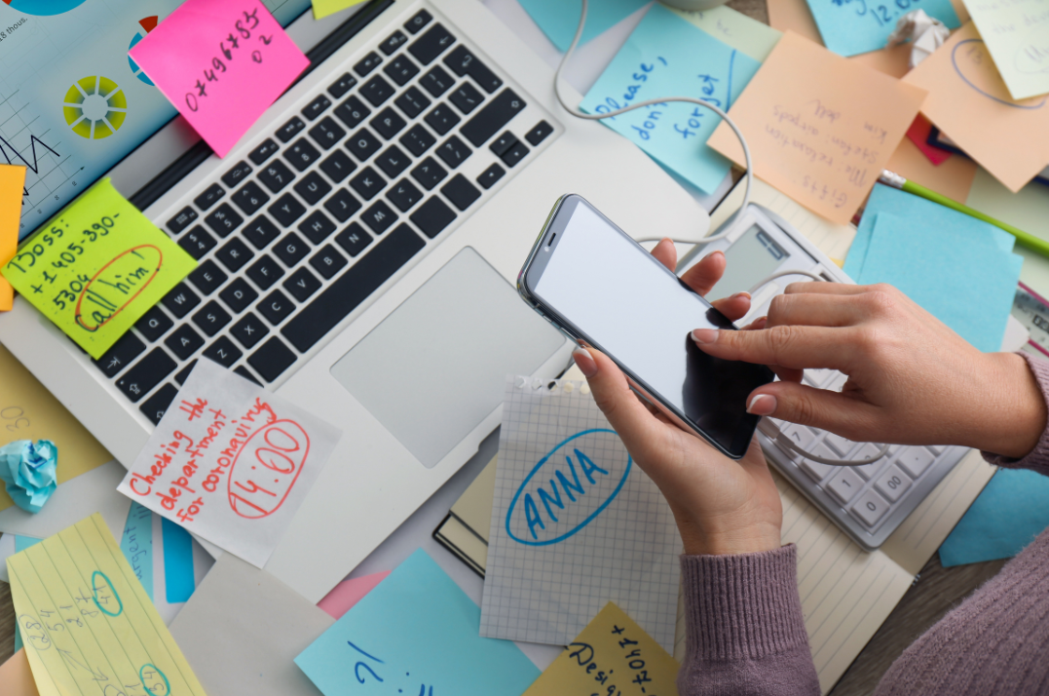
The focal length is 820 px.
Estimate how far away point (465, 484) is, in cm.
44.0
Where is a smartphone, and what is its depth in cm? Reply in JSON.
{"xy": [639, 323], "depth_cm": 39.7}
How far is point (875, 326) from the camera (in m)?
0.369
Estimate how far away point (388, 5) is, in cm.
46.3
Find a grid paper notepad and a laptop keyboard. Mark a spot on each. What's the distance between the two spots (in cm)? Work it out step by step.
Grid paper notepad: at (573, 523), depth ≈ 42.8 cm
Laptop keyboard: at (325, 211), depth ≈ 43.9 cm
Gap in the image plane ≈ 21.1 cm
Depth gap = 43.9 - 42.8 = 1.1 cm
Total distance = √(gap in the image plane² + depth gap²) = √(21.1² + 1.1²) = 21.1 cm
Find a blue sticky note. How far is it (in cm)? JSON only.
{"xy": [673, 74], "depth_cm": 49.1}
